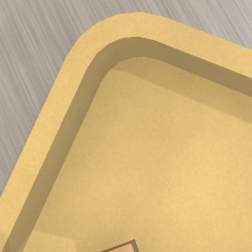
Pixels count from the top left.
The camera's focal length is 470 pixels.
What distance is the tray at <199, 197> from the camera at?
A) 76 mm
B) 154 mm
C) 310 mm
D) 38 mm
B

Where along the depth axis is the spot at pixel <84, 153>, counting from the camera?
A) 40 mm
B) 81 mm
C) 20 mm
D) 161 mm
D

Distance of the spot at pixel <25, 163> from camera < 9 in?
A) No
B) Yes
B

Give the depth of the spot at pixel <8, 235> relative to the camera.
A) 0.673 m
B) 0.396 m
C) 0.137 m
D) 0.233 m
C

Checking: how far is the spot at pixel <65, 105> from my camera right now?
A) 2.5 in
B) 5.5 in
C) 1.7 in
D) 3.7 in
B

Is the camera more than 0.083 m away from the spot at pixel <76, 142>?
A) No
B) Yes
B

